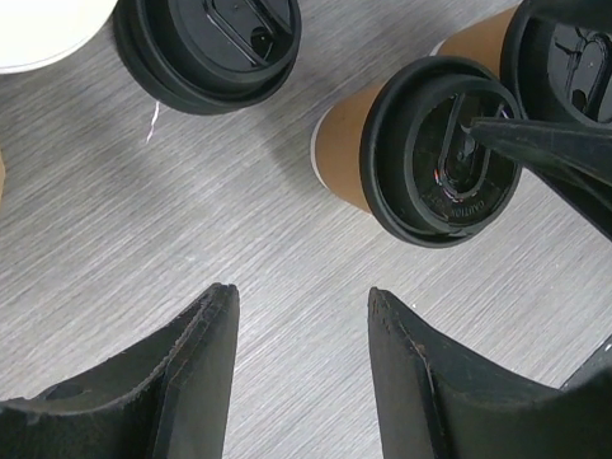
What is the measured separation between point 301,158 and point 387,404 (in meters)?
0.21

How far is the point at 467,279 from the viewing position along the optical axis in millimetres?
373

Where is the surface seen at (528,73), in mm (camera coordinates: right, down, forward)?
(108, -75, 239)

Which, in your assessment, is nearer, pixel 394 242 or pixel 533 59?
pixel 533 59

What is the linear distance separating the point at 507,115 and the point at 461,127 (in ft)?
0.08

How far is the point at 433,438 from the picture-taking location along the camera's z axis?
2.88 inches

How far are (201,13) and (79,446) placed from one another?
208 millimetres

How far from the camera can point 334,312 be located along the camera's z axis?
1.084ft

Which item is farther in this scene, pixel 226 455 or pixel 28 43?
pixel 226 455

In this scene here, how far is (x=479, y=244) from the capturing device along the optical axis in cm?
37.2

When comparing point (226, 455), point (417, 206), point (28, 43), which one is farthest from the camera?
point (226, 455)

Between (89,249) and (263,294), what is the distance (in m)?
0.10

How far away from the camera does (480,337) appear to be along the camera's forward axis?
0.39m

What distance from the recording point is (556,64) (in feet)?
0.79

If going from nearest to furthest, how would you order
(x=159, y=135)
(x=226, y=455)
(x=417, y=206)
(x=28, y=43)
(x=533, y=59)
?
(x=28, y=43)
(x=417, y=206)
(x=533, y=59)
(x=159, y=135)
(x=226, y=455)

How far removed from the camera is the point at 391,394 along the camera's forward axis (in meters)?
0.11

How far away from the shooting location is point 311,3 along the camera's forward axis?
288mm

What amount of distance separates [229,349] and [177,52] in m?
0.14

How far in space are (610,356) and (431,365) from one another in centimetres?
47.2

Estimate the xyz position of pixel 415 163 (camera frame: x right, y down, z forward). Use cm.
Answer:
(4.7, -2.8, 21.4)

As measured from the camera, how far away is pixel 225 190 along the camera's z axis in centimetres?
28.7

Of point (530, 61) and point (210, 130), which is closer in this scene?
point (530, 61)

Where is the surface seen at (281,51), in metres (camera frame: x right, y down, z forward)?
(-0.012, -0.086, 0.242)
